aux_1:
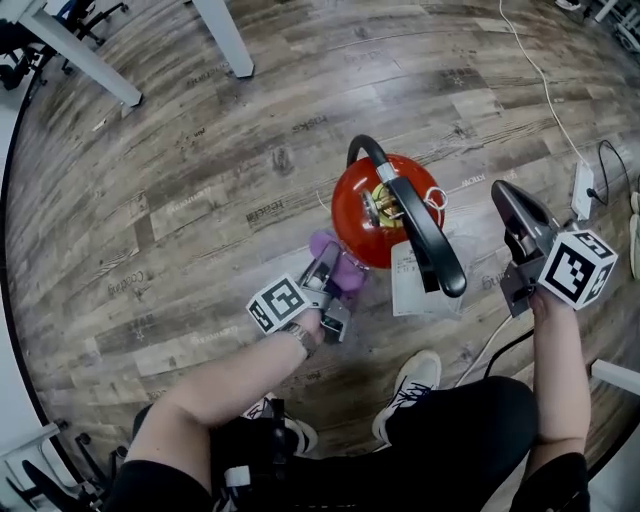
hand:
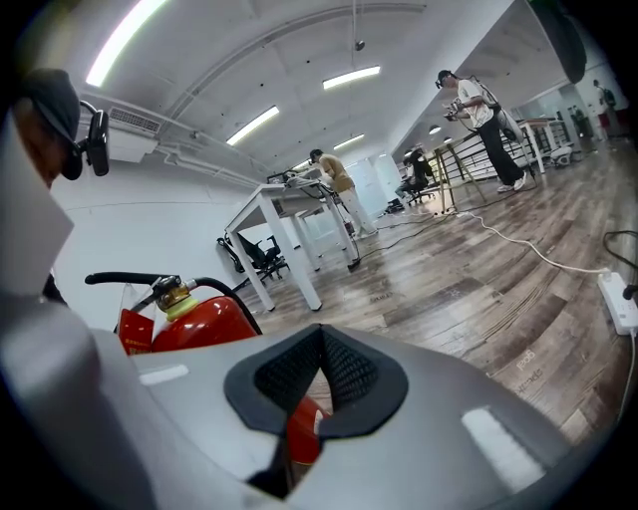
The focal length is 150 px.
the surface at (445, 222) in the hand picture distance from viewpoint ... 3.9 ft
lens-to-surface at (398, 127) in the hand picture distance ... 12.7 ft
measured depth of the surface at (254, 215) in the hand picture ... 3.1 ft
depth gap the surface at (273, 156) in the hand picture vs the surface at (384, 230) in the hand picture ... 9.4 ft
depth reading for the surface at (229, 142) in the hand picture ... 7.6 ft
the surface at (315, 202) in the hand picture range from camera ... 4.1 ft
